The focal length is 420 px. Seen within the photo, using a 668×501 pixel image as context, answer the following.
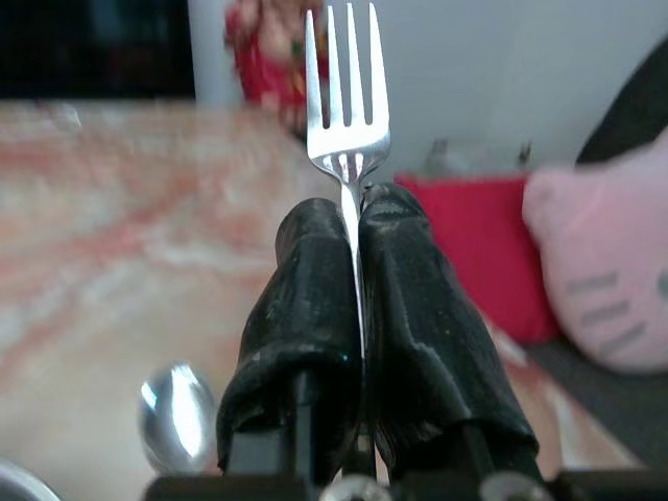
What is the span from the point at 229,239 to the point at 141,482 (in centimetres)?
24.9

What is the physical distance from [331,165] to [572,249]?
601 mm

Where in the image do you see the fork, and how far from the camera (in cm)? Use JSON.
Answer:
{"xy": [351, 138], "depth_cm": 11.3}

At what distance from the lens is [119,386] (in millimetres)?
264

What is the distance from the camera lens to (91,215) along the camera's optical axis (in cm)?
43.9

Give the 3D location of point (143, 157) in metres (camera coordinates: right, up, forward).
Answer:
(-0.269, 0.127, 0.596)

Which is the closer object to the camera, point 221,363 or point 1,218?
point 221,363

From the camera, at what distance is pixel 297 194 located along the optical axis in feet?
1.778

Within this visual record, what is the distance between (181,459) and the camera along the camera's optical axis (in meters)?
0.220

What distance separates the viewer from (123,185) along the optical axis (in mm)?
508

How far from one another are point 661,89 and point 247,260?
886 millimetres

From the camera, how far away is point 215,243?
1.376 ft

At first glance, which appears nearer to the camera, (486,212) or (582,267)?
(582,267)

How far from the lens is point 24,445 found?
226 millimetres

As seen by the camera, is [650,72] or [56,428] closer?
[56,428]

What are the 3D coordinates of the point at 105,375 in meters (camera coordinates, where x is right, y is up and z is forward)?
(-0.147, -0.083, 0.271)

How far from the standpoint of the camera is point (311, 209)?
0.092 m

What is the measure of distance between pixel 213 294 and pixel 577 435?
0.927 feet
